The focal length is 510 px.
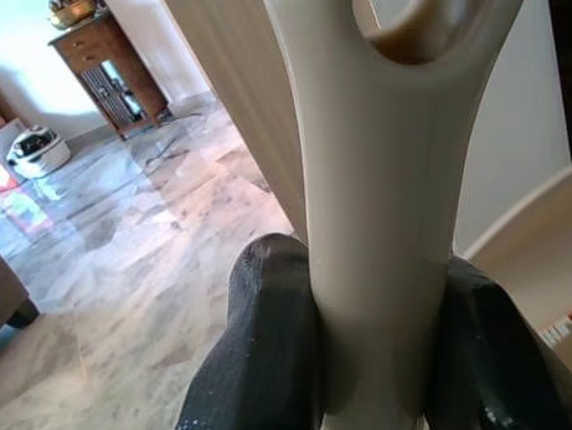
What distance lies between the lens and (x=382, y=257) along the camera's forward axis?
0.07 meters

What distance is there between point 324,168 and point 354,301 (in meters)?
0.02

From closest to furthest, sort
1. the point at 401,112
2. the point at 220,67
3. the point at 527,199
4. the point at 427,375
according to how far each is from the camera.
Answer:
the point at 401,112, the point at 427,375, the point at 527,199, the point at 220,67

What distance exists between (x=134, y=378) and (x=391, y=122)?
1.31 m

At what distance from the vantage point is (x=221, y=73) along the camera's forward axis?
1.03 metres

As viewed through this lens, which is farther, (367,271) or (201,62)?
(201,62)

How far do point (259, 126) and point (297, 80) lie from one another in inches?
40.51

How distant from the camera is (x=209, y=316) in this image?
4.295ft

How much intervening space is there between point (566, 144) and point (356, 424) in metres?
0.47

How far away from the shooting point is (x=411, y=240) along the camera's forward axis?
65mm

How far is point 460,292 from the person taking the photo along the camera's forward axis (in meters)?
0.07

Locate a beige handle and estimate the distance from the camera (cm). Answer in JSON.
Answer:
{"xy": [385, 188], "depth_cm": 6.1}

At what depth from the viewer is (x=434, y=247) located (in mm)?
68

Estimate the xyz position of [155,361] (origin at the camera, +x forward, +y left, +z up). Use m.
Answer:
(1.256, 0.319, -0.359)

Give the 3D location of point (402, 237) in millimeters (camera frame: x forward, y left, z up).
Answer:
(64, -15, -3)

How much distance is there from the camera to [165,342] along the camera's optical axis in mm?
1298

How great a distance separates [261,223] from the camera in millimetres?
1569

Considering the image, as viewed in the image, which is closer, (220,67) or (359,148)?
(359,148)
